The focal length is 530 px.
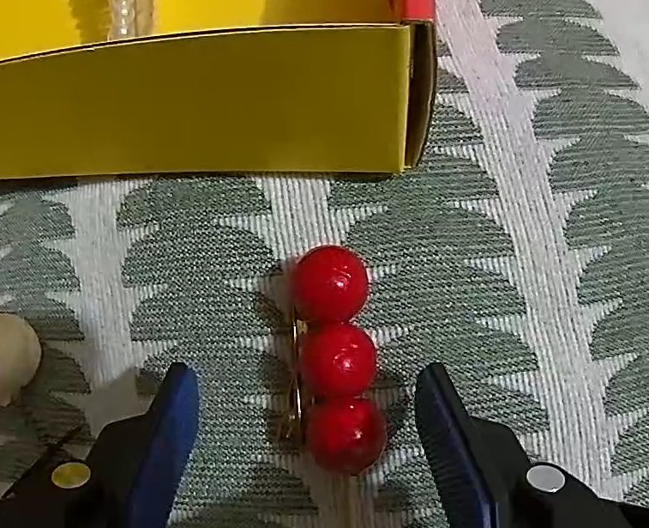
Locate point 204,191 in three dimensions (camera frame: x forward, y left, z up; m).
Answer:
(0.148, 0.034, 0.021)

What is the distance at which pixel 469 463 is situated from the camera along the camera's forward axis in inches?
3.29

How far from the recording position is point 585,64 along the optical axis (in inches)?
6.09

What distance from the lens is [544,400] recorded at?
0.425ft

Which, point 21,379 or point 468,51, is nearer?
point 21,379

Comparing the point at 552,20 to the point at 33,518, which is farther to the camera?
the point at 552,20

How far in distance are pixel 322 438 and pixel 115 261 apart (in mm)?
81

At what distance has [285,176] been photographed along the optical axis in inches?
5.76

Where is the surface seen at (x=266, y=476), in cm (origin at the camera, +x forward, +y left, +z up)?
(13.4, 1.5, -5.7)

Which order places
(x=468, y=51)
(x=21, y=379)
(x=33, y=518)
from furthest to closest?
(x=468, y=51), (x=21, y=379), (x=33, y=518)

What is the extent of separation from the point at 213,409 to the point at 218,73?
88mm

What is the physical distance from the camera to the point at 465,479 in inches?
3.25

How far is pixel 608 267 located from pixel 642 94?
6.5 cm

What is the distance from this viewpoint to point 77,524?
0.223ft

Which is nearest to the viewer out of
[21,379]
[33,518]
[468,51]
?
[33,518]

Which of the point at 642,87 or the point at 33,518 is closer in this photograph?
the point at 33,518

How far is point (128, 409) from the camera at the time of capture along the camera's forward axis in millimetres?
144

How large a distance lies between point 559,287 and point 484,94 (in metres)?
0.062

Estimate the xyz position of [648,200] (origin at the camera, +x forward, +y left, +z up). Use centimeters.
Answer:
(14.0, -10.0, 1.8)

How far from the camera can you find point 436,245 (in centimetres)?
14.1

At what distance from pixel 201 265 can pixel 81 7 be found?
12.4 centimetres

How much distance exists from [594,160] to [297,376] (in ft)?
0.354

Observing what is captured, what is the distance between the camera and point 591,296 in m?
0.135
